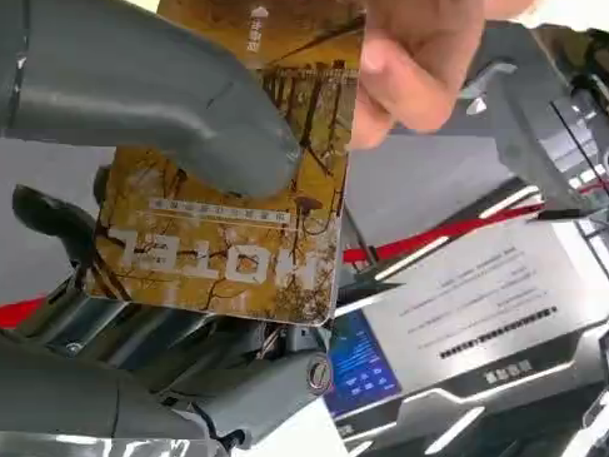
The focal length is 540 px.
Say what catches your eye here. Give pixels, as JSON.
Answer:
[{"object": "card", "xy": [225, 249]}]

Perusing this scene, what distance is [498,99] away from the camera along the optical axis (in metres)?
3.074

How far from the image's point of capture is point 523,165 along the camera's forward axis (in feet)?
9.810

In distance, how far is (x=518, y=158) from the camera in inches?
118.52

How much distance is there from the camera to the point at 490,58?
297.0 centimetres
